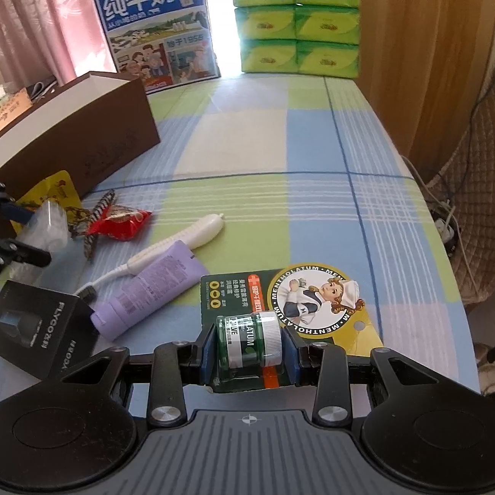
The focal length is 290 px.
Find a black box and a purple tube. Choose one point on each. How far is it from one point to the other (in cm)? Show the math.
Black box: at (43, 330), depth ~ 18.7 cm
Purple tube: at (176, 270), depth ~ 24.5 cm
Difference across the image ~ 11.7 cm
Depth difference = 24.5 - 18.7 = 5.8 cm
Straight-line distance = sqrt(difference across the image**2 + depth difference**2) = sqrt(11.7**2 + 5.8**2) = 13.1 cm
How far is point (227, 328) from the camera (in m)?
0.116
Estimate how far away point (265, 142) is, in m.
0.367
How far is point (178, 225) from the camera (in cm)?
29.9
